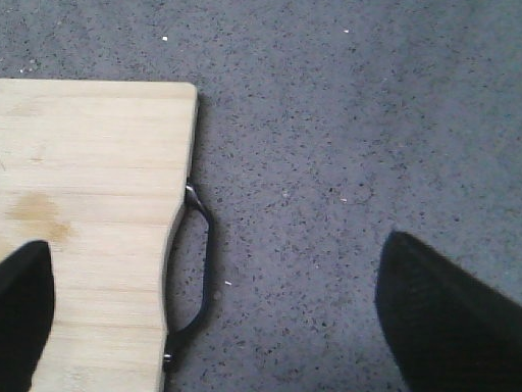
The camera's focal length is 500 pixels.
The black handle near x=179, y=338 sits 17 cm from the gripper's fingertips.
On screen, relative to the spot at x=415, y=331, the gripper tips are higher.
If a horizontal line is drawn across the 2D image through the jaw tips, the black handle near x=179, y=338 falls below it.
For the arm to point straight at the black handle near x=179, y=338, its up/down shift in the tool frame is 12 cm down.
